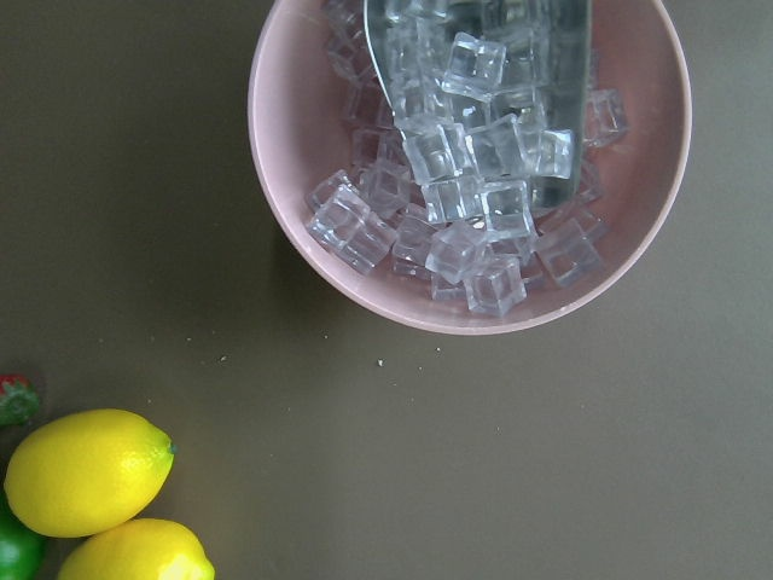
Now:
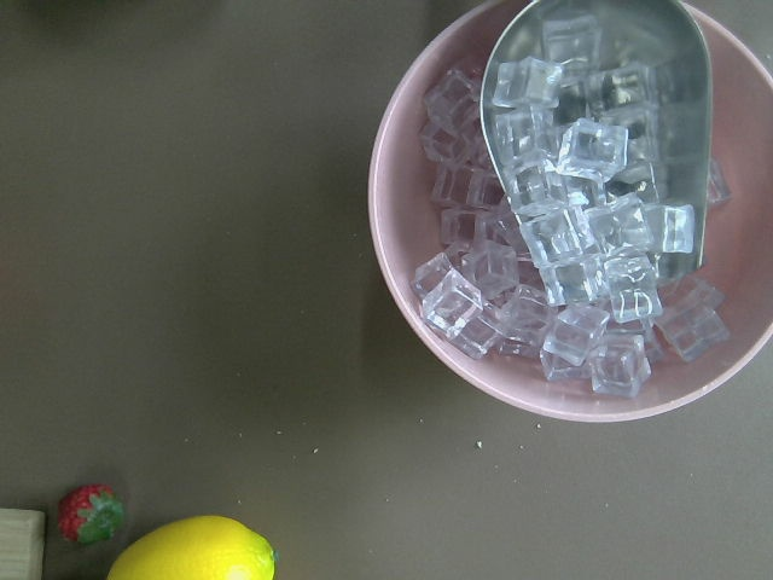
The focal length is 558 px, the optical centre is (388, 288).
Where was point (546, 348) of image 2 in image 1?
[428, 267]
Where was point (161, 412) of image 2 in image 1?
[78, 313]
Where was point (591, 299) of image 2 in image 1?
[465, 218]
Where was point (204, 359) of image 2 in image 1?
[120, 265]
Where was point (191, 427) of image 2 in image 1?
[106, 329]
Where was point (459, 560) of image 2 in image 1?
[353, 468]
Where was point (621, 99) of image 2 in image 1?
[507, 18]
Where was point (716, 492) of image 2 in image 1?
[605, 422]
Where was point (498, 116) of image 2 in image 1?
[390, 30]
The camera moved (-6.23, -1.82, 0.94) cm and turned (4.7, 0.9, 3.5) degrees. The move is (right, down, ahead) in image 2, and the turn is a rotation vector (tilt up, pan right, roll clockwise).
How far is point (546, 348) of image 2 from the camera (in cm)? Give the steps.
Same point in image 1: (428, 267)
Lens distortion: small
Without the rotation = (428, 267) rotated by (-4.7, -0.9, -3.5) degrees = (419, 311)
Shift in x = 419 − 546 = -127 px
Pixels from centre = 419 − 388 = 31 px
Depth = (focal length × move right − pixels from centre × move ahead) ÷ shift = (558 × (-6.23) − 31 × 0.94) ÷ (-127) = (-3476.34 − 29.14) ÷ (-127) = -3505.48 ÷ (-127) = 27.6 cm
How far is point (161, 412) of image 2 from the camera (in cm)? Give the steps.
Same point in image 1: (78, 313)
Lens distortion: small
Without the rotation = (78, 313) rotated by (-4.7, -0.9, -3.5) degrees = (67, 379)
Shift in x = 67 − 161 = -94 px
Pixels from centre = 67 − 388 = -321 px
Depth = (focal length × move right − pixels from centre × move ahead) ÷ shift = (558 × (-6.23) − (-321) × 0.94) ÷ (-94) = (-3476.34 − (-301.74)) ÷ (-94) = -3174.6 ÷ (-94) = 33.8 cm
